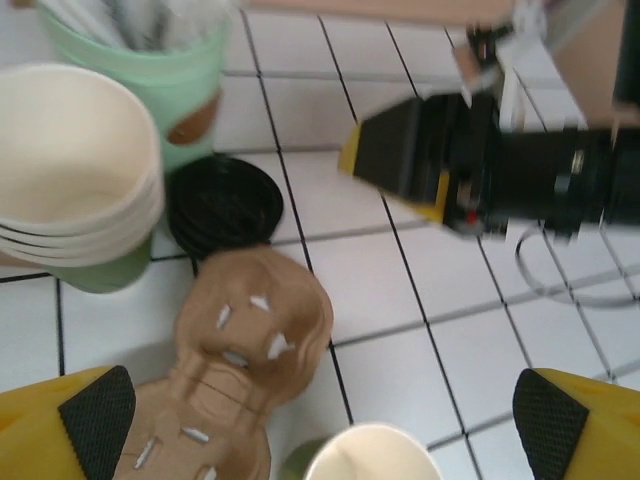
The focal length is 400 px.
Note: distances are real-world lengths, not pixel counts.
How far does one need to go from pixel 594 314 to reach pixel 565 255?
7.3cm

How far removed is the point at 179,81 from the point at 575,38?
708 mm

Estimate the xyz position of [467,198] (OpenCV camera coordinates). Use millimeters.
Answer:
(81, -24, 215)

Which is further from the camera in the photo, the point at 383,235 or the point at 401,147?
the point at 383,235

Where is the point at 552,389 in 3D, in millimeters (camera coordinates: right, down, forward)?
(48, 30, 80)

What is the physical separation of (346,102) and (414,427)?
346 mm

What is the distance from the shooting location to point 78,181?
255 millimetres

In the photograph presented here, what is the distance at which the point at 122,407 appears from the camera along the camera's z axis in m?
0.091

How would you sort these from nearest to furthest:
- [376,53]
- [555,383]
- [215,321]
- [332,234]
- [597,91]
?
1. [555,383]
2. [215,321]
3. [332,234]
4. [376,53]
5. [597,91]

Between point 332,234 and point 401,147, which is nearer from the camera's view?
point 401,147

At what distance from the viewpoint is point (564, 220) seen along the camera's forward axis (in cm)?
21.2

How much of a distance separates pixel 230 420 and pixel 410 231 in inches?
10.00

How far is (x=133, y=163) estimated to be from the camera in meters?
0.234

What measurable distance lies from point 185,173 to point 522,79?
0.532 metres

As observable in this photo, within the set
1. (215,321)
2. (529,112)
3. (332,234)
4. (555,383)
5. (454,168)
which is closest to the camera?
(555,383)

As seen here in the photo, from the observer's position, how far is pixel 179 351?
261 mm

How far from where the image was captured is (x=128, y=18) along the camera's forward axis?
8.87 inches

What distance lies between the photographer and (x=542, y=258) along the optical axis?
45.5 cm

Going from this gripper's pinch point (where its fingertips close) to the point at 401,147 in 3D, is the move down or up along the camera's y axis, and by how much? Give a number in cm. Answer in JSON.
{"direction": "up", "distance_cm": 8.7}

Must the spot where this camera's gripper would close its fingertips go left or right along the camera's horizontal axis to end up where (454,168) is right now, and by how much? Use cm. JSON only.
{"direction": "right", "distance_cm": 7.3}

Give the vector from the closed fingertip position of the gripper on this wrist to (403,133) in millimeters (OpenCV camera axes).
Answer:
(46, -95, 128)

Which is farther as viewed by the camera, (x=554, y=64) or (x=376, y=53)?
(x=554, y=64)

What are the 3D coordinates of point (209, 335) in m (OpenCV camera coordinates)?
(-0.084, 0.072, 0.305)

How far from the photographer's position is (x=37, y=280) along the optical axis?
11.45 inches

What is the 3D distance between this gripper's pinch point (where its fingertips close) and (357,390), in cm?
25.6

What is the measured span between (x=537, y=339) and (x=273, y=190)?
12.25 inches

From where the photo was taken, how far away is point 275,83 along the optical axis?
43.8 centimetres
